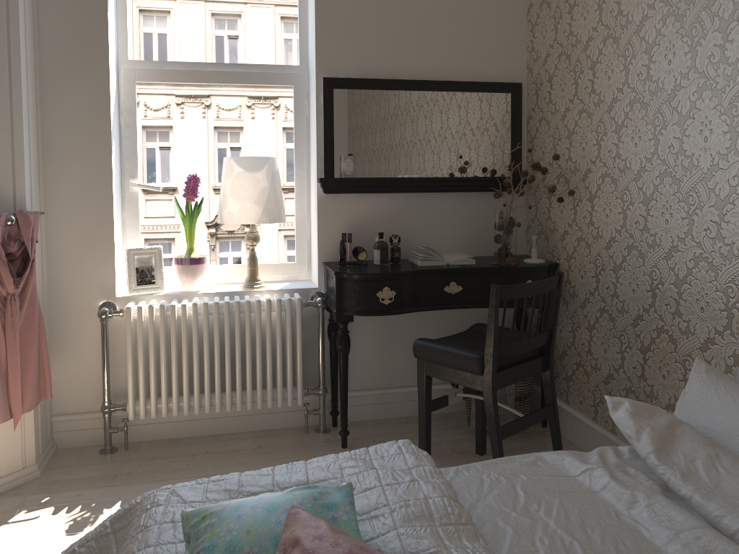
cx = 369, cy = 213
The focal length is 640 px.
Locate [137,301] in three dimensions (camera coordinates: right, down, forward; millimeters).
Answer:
(-1091, 418, 2993)

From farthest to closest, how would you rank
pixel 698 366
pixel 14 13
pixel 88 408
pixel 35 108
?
pixel 88 408
pixel 35 108
pixel 14 13
pixel 698 366

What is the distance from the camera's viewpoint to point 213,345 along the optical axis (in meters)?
3.08

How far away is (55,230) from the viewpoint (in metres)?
2.90

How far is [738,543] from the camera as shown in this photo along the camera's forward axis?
1.27 metres

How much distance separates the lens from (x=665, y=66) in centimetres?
232

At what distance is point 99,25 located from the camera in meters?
2.89

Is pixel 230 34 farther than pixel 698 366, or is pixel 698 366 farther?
pixel 230 34

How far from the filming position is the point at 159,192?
3.23 m

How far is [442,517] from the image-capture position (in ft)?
4.27

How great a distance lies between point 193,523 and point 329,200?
208 cm

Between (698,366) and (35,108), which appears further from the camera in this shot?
(35,108)

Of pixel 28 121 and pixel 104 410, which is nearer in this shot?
pixel 28 121

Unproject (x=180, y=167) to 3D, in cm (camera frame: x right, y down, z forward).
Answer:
(-96, -23, 325)

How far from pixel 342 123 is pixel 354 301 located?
91cm

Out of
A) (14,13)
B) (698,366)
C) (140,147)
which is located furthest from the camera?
(140,147)

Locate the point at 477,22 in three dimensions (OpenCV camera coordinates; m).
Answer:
(0.56, -0.99, 3.30)

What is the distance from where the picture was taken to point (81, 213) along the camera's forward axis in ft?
9.58

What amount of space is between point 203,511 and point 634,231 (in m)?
1.94

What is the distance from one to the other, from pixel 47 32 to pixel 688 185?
2.72 metres

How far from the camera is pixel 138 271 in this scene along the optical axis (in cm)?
304

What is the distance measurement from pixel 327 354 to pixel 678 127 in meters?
1.91

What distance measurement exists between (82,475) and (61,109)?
1595mm
